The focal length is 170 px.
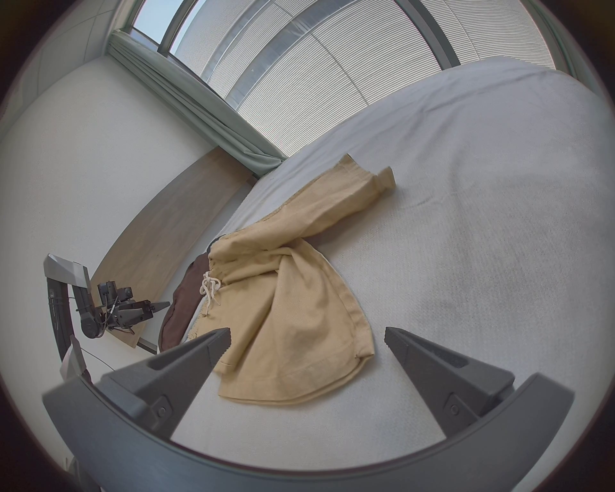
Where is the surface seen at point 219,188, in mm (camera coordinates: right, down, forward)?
(-651, -440, 1121)

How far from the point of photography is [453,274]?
3.56 inches

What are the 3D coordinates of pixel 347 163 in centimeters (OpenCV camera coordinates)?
(8.5, -17.6, 32.3)

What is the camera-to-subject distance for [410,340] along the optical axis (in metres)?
0.067

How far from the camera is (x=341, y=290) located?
0.481 ft

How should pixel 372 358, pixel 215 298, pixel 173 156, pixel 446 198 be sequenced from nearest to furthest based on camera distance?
pixel 372 358 → pixel 446 198 → pixel 215 298 → pixel 173 156

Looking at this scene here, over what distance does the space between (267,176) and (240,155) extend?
29.3 cm

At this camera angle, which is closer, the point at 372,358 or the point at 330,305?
the point at 372,358

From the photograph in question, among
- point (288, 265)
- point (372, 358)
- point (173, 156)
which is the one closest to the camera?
point (372, 358)

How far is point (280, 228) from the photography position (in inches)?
8.40

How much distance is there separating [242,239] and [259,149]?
117.3 cm

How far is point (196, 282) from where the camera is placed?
0.465 metres

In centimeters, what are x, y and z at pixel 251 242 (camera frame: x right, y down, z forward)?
(-8.9, -0.6, 25.8)

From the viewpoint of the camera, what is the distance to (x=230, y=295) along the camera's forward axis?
12.51 inches

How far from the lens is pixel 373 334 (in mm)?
106

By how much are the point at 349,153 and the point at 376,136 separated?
0.079m

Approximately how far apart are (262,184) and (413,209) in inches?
40.19

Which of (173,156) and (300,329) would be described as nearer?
(300,329)

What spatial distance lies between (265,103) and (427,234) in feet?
4.439

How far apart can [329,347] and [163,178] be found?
4.391 feet

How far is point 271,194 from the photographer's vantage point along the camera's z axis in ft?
2.070

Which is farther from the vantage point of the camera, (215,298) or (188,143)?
(188,143)

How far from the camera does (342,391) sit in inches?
3.65
